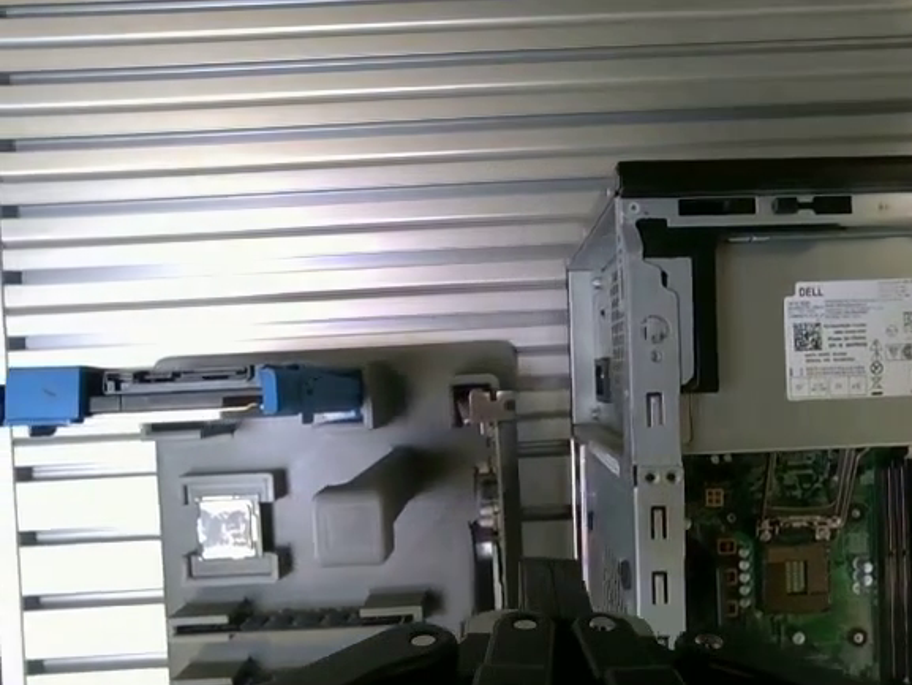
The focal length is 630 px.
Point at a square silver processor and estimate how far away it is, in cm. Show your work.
Location: (229, 535)
Edge pixels: (198, 527), (261, 527)
Span in pixels = 261 − 198 = 63 px
Real span ≈ 3.6 cm
Distance from the camera = focal length × real span ÷ span in pixels = 630 × 3.6 ÷ 63 = 36.0 cm
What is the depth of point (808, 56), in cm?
37.6
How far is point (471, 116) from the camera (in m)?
0.376
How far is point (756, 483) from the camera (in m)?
0.365
